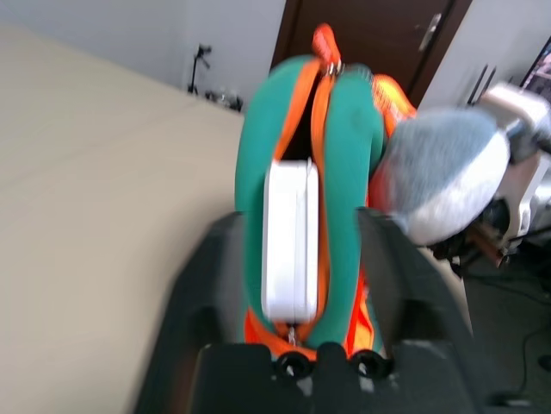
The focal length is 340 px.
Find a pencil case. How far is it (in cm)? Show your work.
Location: (345, 190)
Endpoints: (235, 186), (366, 194)
Span in the image = √((366 - 235)² + (194 - 186)²) = 131 px
Physical span ≈ 7.5 cm
Depth = focal length × physical span / span in the image = 340 × 7.5 / 131 = 19.5 cm
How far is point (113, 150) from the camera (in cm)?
52.5
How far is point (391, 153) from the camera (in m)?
0.194
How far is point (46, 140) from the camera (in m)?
0.493
